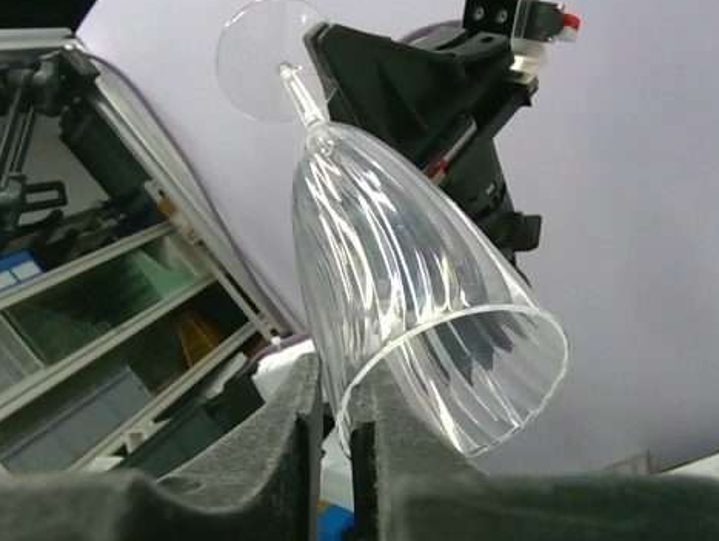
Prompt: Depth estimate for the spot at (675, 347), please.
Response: 69.2 cm

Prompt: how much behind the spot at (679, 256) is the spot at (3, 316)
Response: 144.5 cm

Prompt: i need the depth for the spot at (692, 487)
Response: 3.4 cm

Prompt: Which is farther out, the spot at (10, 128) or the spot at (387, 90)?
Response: the spot at (10, 128)

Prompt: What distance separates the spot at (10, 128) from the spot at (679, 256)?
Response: 79.7 cm

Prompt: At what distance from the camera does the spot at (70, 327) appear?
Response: 226.7 cm

